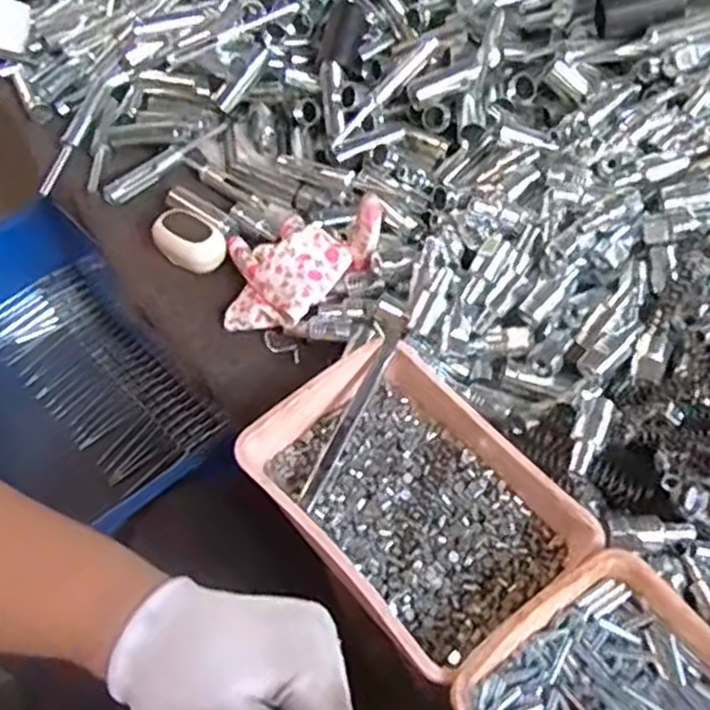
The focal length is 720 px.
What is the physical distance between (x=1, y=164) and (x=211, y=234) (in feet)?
4.364

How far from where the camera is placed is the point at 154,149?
0.677 metres

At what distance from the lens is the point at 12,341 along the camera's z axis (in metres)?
0.904

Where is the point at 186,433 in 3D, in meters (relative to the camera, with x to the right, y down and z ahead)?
(-0.191, 0.089, 0.812)

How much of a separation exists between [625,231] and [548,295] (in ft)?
0.239

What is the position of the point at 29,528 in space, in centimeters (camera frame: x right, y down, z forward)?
(-16.4, 8.7, 36.3)

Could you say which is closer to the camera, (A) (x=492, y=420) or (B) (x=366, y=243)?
(A) (x=492, y=420)

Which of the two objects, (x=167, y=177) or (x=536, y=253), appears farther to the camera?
(x=167, y=177)

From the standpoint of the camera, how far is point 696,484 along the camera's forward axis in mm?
440

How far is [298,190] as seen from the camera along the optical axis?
64.4 centimetres

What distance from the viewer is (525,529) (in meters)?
0.464

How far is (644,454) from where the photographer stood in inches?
18.08

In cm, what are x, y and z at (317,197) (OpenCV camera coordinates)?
(-3.3, -14.0, 64.0)

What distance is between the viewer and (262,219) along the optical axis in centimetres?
62.4

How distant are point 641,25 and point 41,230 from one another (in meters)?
0.662

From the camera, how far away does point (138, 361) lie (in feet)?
2.856

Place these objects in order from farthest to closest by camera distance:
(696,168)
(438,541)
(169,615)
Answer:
1. (696,168)
2. (438,541)
3. (169,615)

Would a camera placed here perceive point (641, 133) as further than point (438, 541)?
Yes

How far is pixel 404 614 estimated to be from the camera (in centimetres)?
42.6

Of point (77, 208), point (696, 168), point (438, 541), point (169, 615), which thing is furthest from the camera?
point (77, 208)

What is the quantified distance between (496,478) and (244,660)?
0.248m

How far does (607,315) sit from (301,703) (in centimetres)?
33.3

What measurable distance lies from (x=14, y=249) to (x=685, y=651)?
0.780m
